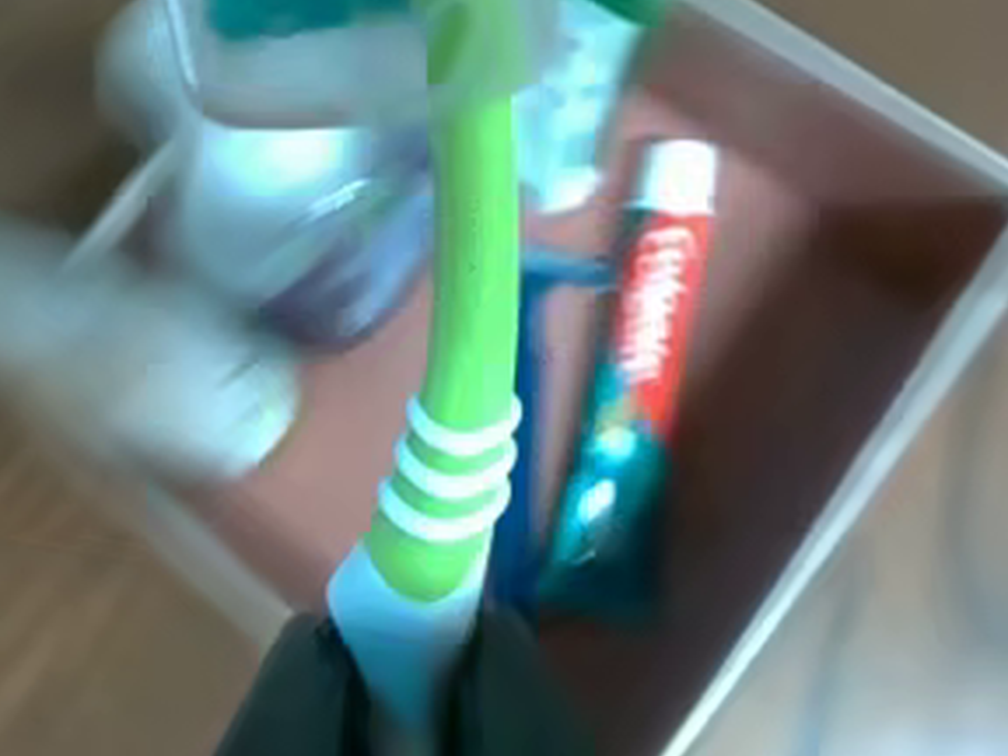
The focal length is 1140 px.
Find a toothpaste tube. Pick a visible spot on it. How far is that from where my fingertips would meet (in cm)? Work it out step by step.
Where the fingertips would meet: at (366, 671), depth ≈ 9.5 cm
Toothpaste tube: at (600, 568), depth ≈ 33.8 cm
Forward = object depth - fingertip depth = 33.8 - 9.5 = 24.3 cm
Right of the fingertips ≈ 6.7 cm
Down from the fingertips ≈ 5.5 cm
Total distance = √(forward² + right² + down²) = √(24.3² + 6.7² + 5.5²) = 25.8 cm
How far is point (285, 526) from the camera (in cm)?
36.7
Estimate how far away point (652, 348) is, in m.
0.344
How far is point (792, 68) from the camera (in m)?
0.288
